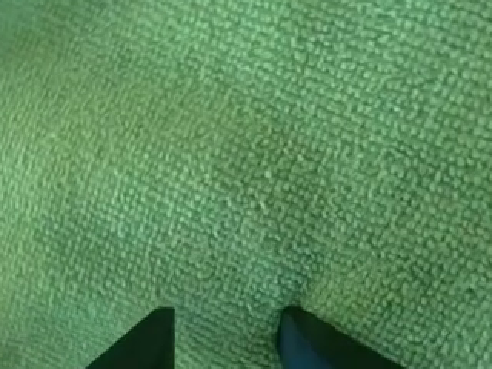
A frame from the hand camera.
What's the hand-relative offset to the lime green towel located at (234, 140), in m? 0.001 m to the left; 0.041 m up; 0.007 m forward
